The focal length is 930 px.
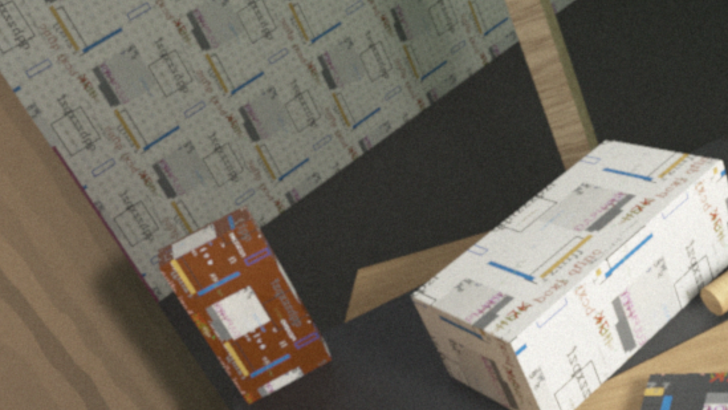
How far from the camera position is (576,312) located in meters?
0.679

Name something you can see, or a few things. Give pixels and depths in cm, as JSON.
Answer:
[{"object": "box", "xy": [244, 304], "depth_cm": 85.3}]

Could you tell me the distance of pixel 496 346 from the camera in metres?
0.676

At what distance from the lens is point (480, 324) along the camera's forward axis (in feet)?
2.245

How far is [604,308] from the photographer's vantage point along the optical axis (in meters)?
0.693

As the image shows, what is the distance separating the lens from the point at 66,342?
0.943 metres

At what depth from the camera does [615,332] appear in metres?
0.706

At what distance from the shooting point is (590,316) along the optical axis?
27.07 inches

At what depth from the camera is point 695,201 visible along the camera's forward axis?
72.5 centimetres

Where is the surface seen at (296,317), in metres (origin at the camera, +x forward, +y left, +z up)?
(0.870, 0.063, -0.105)
